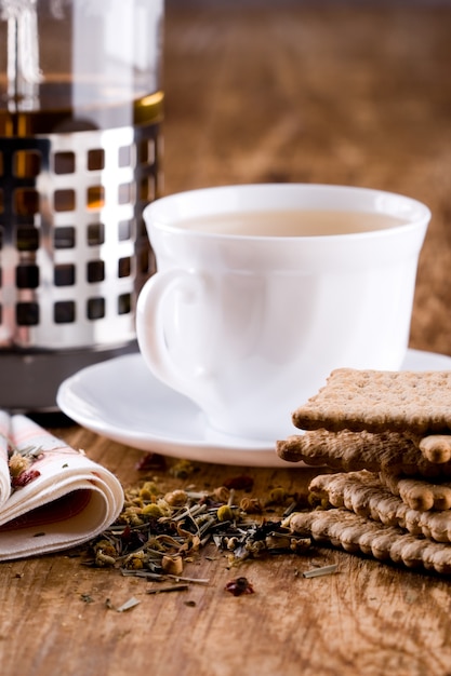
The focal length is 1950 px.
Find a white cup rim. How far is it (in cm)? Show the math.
Pixel: (281, 200)
Endpoints: (145, 208), (428, 208)
Apparent size = 428 − 145 = 283 px
True size ≈ 9.3 cm
Depth = focal length × true size ÷ apparent size = 1950 × 9.3 ÷ 283 = 64.1 cm
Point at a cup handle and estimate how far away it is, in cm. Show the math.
Pixel: (156, 324)
Endpoints: (164, 382), (166, 270)
Apparent size = √((166 − 164)² + (382 − 270)²) = 112 px
True size ≈ 3.4 cm
Depth = focal length × true size ÷ apparent size = 1950 × 3.4 ÷ 112 = 59.2 cm
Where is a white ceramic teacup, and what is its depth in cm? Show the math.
Pixel: (275, 294)
Endpoints: (141, 350), (426, 227)
Apparent size = √((426 − 141)² + (350 − 227)²) = 310 px
True size ≈ 9.6 cm
Depth = focal length × true size ÷ apparent size = 1950 × 9.6 ÷ 310 = 60.4 cm
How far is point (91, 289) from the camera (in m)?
0.661
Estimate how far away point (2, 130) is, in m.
0.641
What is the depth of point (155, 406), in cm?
63.9
